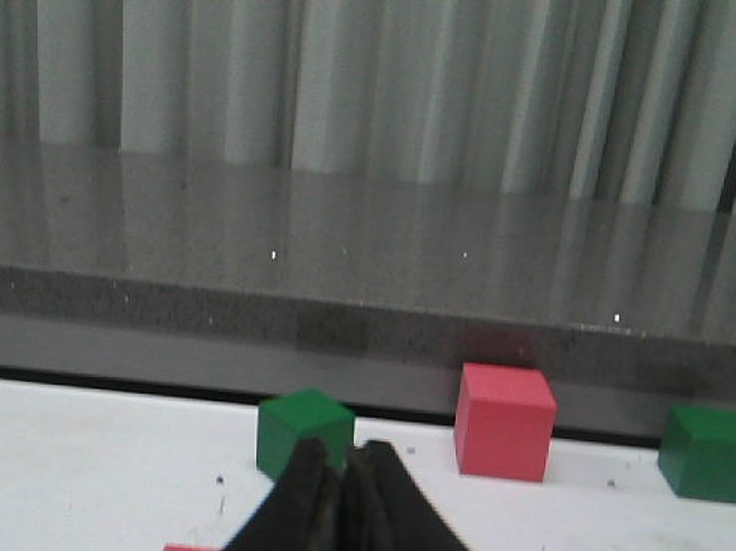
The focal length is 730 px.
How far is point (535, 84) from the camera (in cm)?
109.6
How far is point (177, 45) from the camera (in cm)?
112.3
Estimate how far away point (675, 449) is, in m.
0.535
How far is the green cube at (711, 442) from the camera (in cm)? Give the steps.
Real size ≈ 6.8 cm
Opposite edges: (702, 498), (717, 408)
Apparent size = √((717 − 702)² + (498 − 408)²) = 91 px
Depth = focal length × real size ÷ apparent size = 730 × 6.8 ÷ 91 = 54.5 cm
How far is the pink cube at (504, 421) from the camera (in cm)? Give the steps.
Real size ≈ 8.4 cm
Opposite edges: (498, 477), (511, 367)
Apparent size = √((511 − 498)² + (477 − 367)²) = 111 px
Depth = focal length × real size ÷ apparent size = 730 × 8.4 ÷ 111 = 55.2 cm
